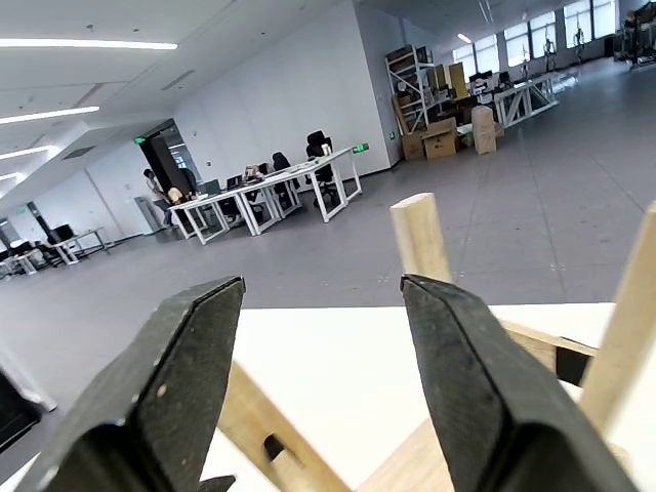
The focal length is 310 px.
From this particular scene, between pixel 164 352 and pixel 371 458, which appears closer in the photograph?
pixel 164 352

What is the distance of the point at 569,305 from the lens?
16.29 inches

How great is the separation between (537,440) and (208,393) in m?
0.07

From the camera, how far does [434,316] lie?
76mm

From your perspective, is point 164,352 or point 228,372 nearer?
point 164,352

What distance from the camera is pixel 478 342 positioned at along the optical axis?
61 mm

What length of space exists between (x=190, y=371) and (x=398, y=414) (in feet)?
1.15

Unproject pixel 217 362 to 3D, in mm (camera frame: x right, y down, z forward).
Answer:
(-28, 25, 80)

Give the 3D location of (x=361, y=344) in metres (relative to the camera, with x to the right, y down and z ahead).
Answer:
(0.056, 0.126, 0.489)

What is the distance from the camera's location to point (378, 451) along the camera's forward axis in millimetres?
329

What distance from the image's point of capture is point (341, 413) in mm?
390

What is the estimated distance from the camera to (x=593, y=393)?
0.16m

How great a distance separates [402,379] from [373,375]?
4.0 cm

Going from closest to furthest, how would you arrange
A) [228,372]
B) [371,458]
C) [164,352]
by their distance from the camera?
[164,352], [228,372], [371,458]

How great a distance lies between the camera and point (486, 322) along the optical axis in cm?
6.5

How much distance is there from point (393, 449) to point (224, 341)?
31.1 cm

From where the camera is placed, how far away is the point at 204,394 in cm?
7.2

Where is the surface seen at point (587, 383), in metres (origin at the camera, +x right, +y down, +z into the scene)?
(0.139, 0.063, 0.165)

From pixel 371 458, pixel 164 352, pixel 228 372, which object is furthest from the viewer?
pixel 371 458

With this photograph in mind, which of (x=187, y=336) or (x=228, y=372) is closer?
(x=187, y=336)

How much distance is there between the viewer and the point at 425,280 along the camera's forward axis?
0.09 metres

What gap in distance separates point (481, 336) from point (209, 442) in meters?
0.07
